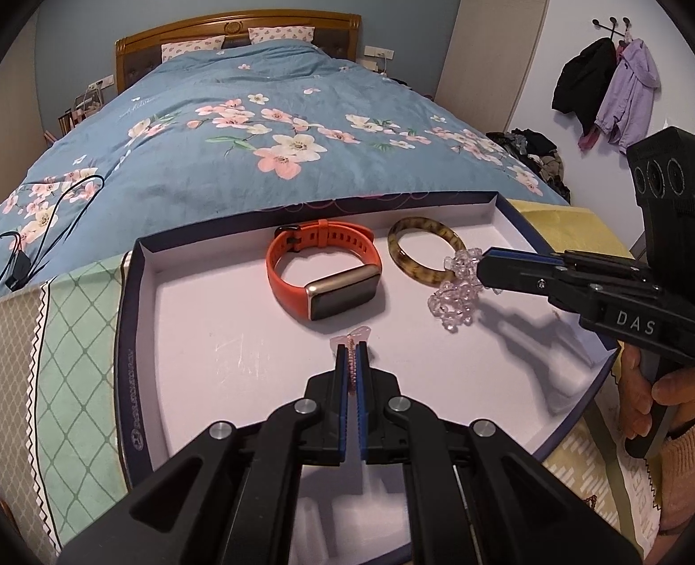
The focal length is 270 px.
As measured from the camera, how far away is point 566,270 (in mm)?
103

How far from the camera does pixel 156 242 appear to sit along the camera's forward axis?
13.7 cm

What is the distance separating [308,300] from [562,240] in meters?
0.316

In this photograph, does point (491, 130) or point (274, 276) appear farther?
point (491, 130)

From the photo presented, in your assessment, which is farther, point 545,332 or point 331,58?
point 331,58

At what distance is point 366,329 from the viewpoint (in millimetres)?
150

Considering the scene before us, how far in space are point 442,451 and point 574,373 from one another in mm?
175

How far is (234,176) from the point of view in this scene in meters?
0.327

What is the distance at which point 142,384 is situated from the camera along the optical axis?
97 mm

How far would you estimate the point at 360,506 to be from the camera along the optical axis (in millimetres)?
92

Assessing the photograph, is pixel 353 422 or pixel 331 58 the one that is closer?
pixel 353 422

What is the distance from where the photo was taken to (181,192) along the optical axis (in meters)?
0.297

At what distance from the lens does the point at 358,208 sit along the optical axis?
0.602ft

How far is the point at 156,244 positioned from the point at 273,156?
0.921 ft

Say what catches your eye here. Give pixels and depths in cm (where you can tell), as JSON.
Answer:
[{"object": "pale butterfly charm", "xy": [350, 337]}, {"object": "orange smartwatch", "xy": [322, 273]}, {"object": "tortoiseshell bangle", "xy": [425, 256]}, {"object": "tray", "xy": [124, 331], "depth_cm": 9.6}]

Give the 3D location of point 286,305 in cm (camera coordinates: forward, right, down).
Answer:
(14.9, -3.4, 1.3)

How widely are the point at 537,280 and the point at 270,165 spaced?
1.150 feet

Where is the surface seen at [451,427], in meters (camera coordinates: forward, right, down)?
(0.071, 0.032, 0.044)
